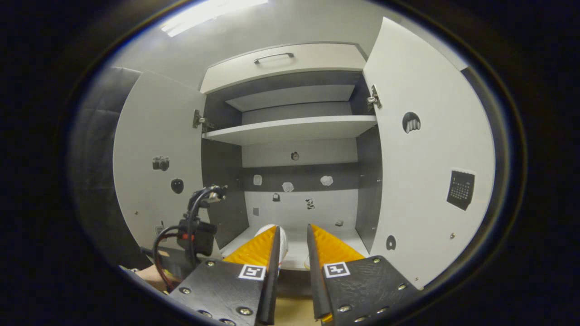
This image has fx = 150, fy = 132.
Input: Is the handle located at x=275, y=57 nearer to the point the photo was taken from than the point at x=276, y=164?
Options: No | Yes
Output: Yes
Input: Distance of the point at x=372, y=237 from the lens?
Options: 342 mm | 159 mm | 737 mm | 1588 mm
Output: 342 mm
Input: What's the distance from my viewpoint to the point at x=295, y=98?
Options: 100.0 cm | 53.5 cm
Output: 53.5 cm
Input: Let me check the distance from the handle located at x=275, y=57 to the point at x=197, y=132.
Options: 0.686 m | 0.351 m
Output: 0.351 m
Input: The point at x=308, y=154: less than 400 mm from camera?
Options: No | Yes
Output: No
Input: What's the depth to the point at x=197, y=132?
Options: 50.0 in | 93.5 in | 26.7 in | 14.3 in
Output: 14.3 in
